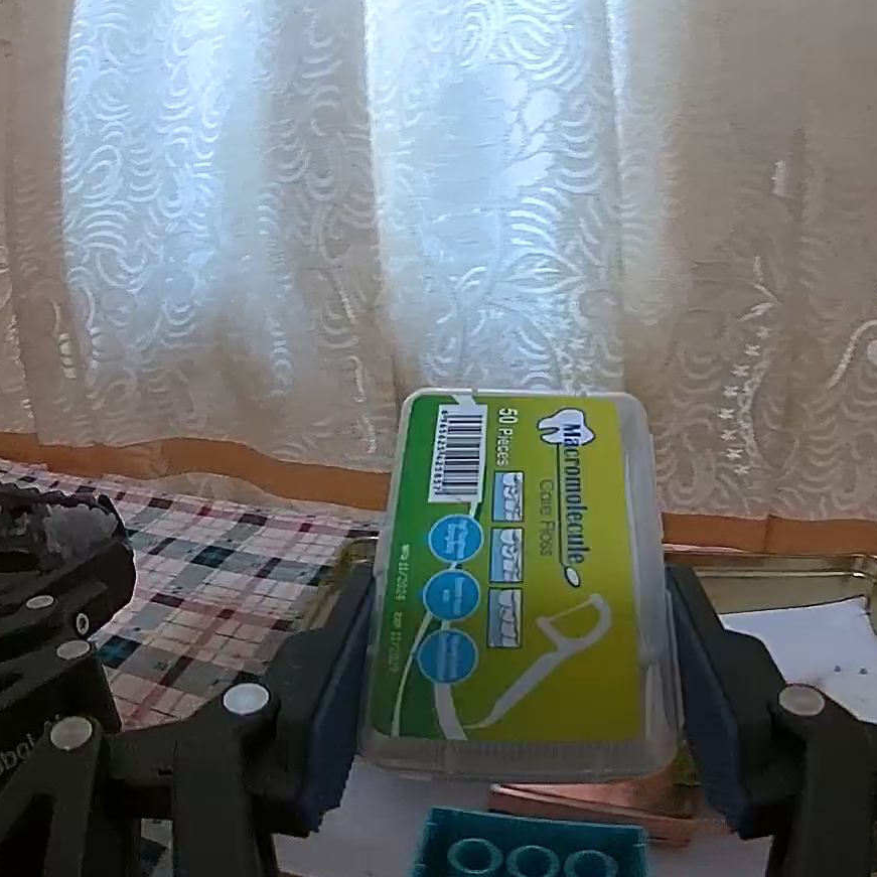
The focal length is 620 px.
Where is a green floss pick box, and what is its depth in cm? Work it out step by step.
Location: (520, 627)
Endpoints: (377, 583), (665, 589)
Size in the image = √((665 - 377)² + (589 - 583)²) = 288 px
Actual size ≈ 4.9 cm
Distance from the camera = focal length × actual size / size in the image = 620 × 4.9 / 288 = 10.5 cm
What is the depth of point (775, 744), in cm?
6.9
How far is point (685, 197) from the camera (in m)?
0.34
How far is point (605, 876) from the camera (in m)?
0.13
